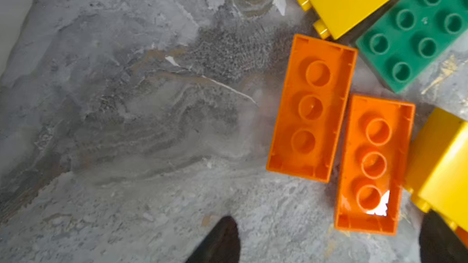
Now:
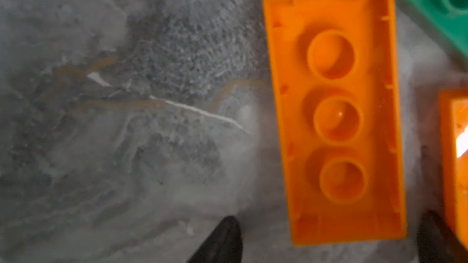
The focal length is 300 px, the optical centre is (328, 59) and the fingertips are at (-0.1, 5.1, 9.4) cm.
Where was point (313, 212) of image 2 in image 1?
[282, 154]
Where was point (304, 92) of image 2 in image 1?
[298, 90]
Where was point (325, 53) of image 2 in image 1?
[315, 72]
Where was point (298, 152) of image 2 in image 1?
[285, 122]
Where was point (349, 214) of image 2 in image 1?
[302, 161]
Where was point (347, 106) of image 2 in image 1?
[317, 102]
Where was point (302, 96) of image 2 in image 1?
[296, 92]
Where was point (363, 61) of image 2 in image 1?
[333, 81]
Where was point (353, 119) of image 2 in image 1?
[318, 110]
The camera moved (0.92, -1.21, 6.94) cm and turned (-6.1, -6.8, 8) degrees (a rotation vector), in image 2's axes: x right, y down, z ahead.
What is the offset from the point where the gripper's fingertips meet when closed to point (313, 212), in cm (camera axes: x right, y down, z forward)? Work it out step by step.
Same point in image 1: (282, 154)
Lens distortion: small
Without the rotation = (282, 154) rotated by (6.1, 6.8, -8) degrees = (330, 122)
Disparity in y = 122 - 212 = -90 px
Pixels from centre = 122 - 59 = 63 px
Depth = (focal length * move down - pixels from centre * move ahead) / disparity = (300 * (-1.21) - 63 * 6.94) / (-90) = (-363 - 437.22) / (-90) = -800.22 / (-90) = 8.9 cm
Right of the camera: about -0.4 cm
Down from the camera: about 4.2 cm
Offset = (right, down, depth) - fingertips = (-0.4, 4.2, 8.9) - (-0.1, 5.1, 9.4) = (-0.3, -0.9, -0.5) cm
Is that point where the fingertips would close? maybe
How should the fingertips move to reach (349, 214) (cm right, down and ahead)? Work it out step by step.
Same point in image 1: (302, 161)
Lens distortion: small
Without the rotation = (302, 161) rotated by (6.1, 6.8, -8) degrees = (350, 127)
Disparity in y = 127 - 214 = -87 px
Pixels from centre = 127 - 59 = 68 px
Depth = (focal length * move down - pixels from centre * move ahead) / disparity = (300 * (-1.21) - 68 * 6.94) / (-87) = (-363 - 471.92) / (-87) = -834.92 / (-87) = 9.6 cm
Right of the camera: about 0.7 cm
Down from the camera: about 4.6 cm
Offset = (right, down, depth) - fingertips = (0.7, 4.6, 9.6) - (-0.1, 5.1, 9.4) = (0.8, -0.5, 0.2) cm
Is that point where the fingertips would close? yes
